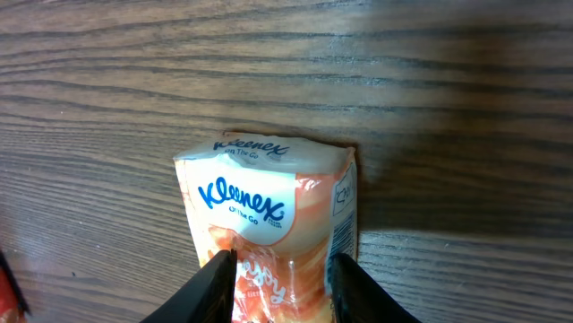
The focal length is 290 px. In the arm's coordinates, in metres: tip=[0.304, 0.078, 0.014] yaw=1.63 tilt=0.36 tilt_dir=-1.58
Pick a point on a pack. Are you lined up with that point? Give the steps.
Pack: at (268, 202)
Spot straight below the gripper: (283, 267)
Gap right in the picture: about -0.002 m
Gap up in the picture: about 0.026 m
Picture right, in the arm's axes = (cos(yaw), sin(yaw)) = (cos(1.63), sin(1.63)) = (-0.059, 0.998)
Picture up, in the arm's axes = (-sin(yaw), cos(yaw)) = (-0.998, -0.059)
Move = gap right * picture right + gap up * picture up = -0.002 * (-0.059, 0.998) + 0.026 * (-0.998, -0.059) = (-0.026, -0.004) m
Goal = tip + move = (0.304, 0.078) + (-0.026, -0.004) = (0.278, 0.074) m
Length of the move = sqrt((-0.026)^2 + (-0.004)^2) = 0.026 m
Lined up (within 0.02 m)? 0.026 >= 0.02, so no
